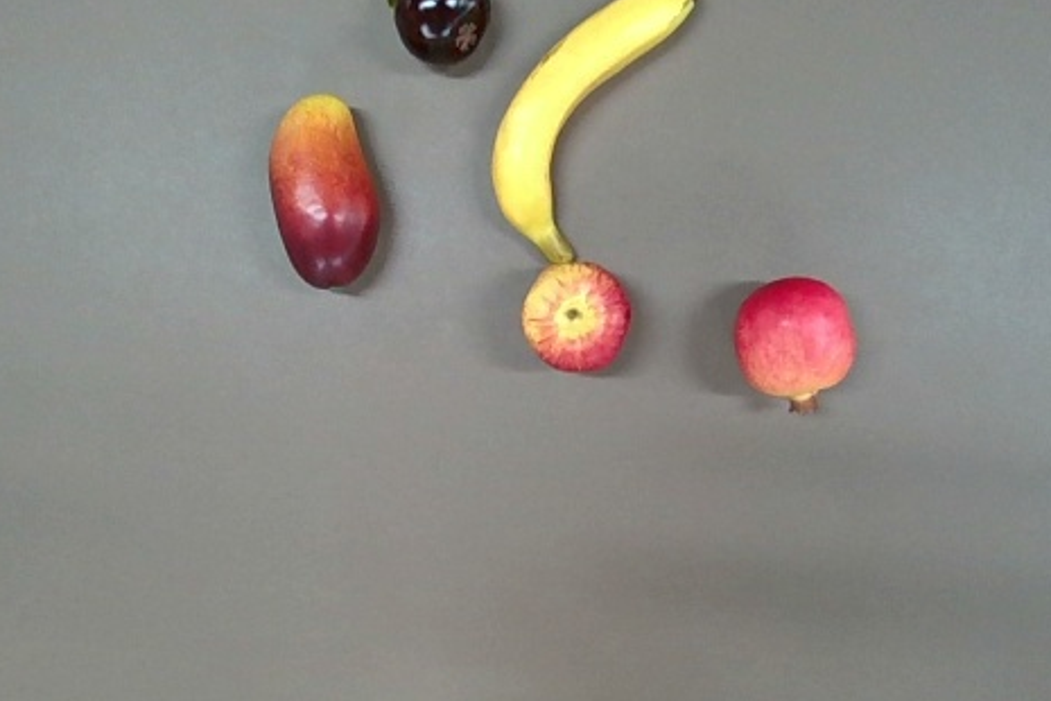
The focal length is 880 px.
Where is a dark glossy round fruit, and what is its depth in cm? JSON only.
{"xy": [439, 1], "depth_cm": 53.2}
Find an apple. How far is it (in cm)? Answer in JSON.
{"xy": [575, 310], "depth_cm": 55.0}
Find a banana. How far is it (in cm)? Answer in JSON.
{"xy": [636, 23], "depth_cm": 54.3}
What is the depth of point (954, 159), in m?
0.582
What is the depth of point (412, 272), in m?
0.611
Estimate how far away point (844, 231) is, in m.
0.593
